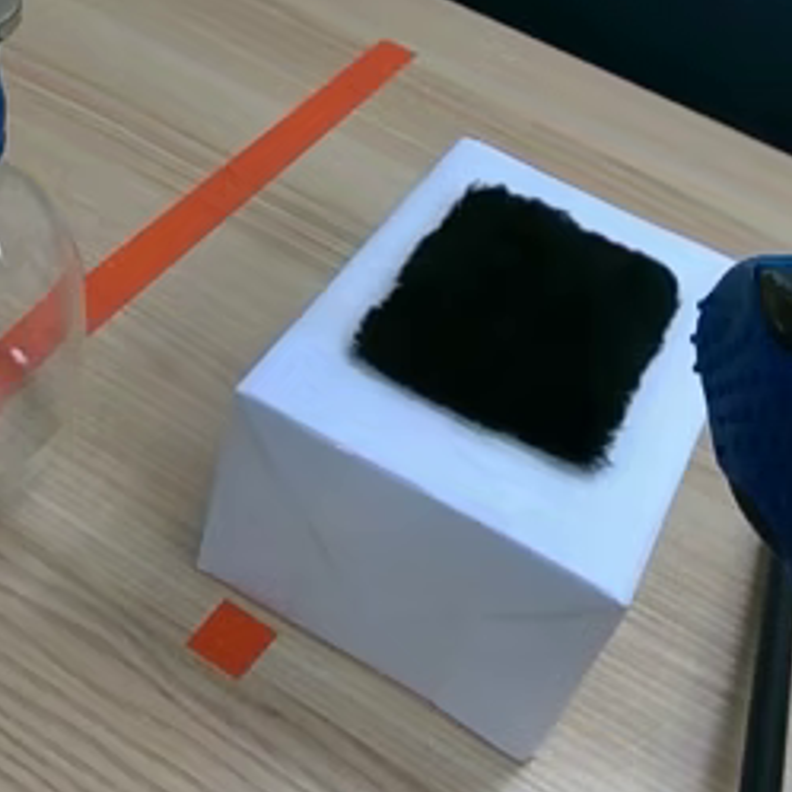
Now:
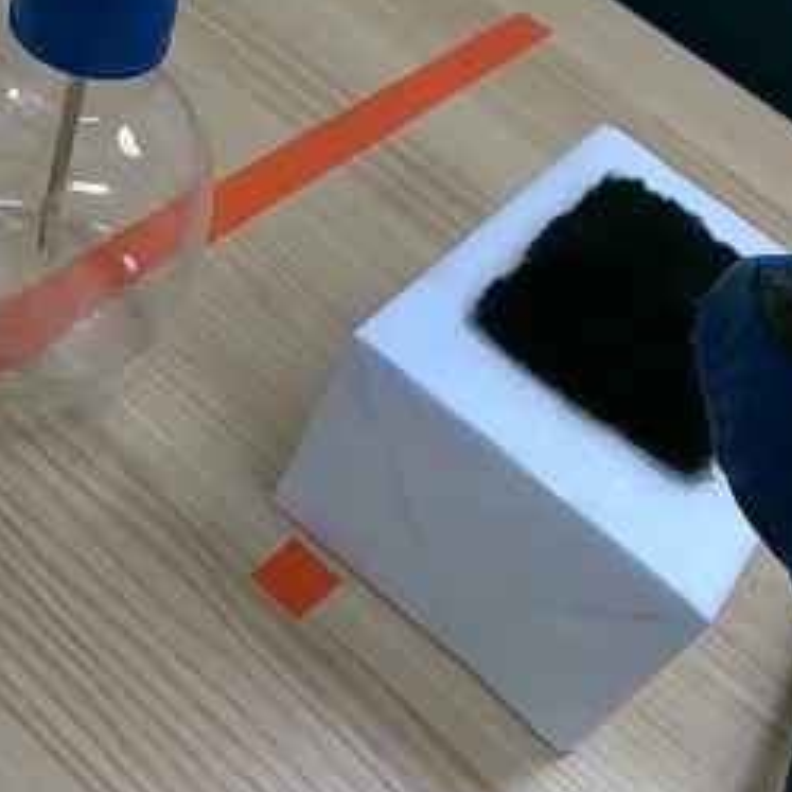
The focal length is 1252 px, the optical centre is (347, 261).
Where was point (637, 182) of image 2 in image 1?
[499, 189]
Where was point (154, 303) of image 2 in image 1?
[52, 393]
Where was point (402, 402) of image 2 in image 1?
[295, 447]
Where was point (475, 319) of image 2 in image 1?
[355, 353]
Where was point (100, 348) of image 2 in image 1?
[4, 447]
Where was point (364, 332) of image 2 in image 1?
[246, 386]
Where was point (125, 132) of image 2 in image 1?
out of view
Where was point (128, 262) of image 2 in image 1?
[19, 357]
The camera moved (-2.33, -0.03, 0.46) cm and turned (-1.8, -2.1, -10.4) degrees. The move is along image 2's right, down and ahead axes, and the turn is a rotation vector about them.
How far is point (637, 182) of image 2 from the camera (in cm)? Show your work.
Same point in image 1: (499, 189)
Lens distortion: small
Corrected for the turn = (499, 189) rotated by (1.8, 2.1, 10.4) degrees = (560, 182)
Parallax in x = 560 − 637 = -77 px
Pixels from centre = 560 − 347 = 213 px
Depth = (focal length × move right − pixels from centre × move ahead) / parallax = (1252 × (-2.33) − 213 × 0.46) / (-77) = (-2917.16 − 97.98) / (-77) = -3015.14 / (-77) = 39.2 cm
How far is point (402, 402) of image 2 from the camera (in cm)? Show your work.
Same point in image 1: (295, 447)
Lens distortion: small
Corrected for the turn = (295, 447) rotated by (1.8, 2.1, 10.4) degrees = (312, 399)
Parallax in x = 312 − 402 = -90 px
Pixels from centre = 312 − 347 = -35 px
Depth = (focal length × move right − pixels from centre × move ahead) / parallax = (1252 × (-2.33) − (-35) × 0.46) / (-90) = (-2917.16 − (-16.1)) / (-90) = -2901.06 / (-90) = 32.2 cm
